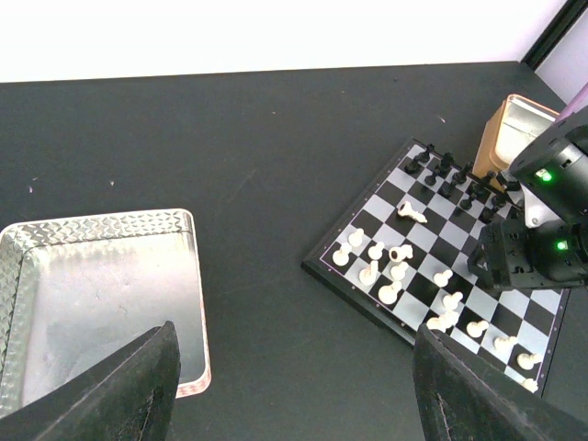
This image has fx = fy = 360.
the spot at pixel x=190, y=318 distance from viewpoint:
35.3 cm.
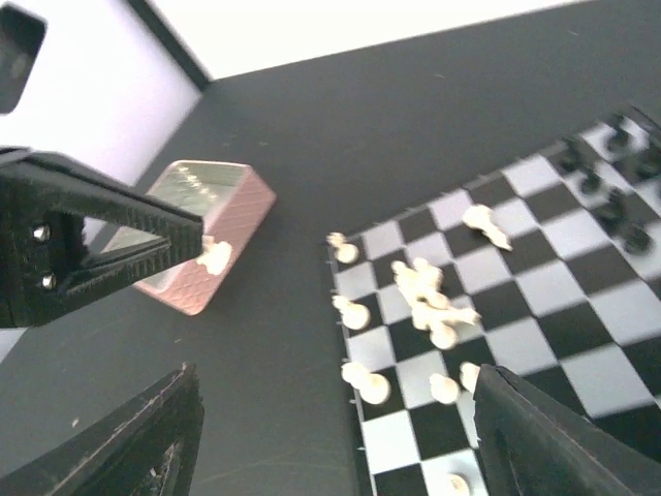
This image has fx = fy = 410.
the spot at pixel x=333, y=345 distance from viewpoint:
33.1 cm.
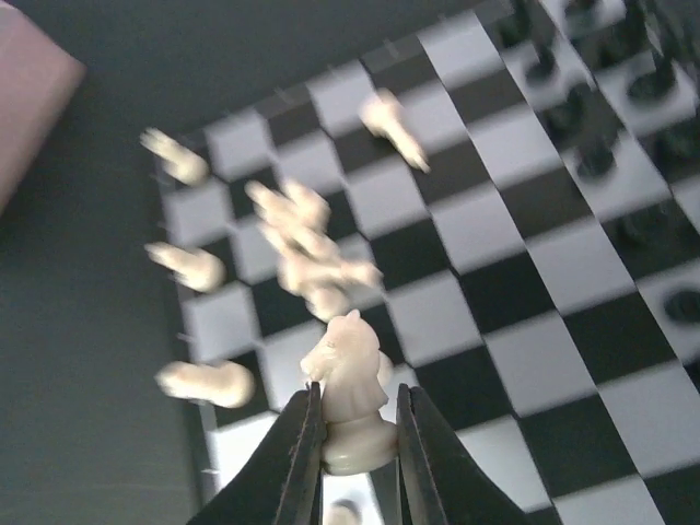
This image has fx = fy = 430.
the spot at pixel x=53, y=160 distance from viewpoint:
29.3 cm.
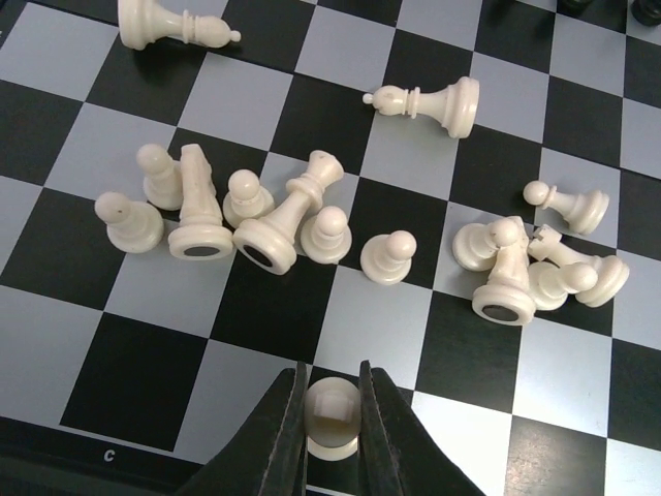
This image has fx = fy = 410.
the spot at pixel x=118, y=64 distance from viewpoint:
13.7 cm.
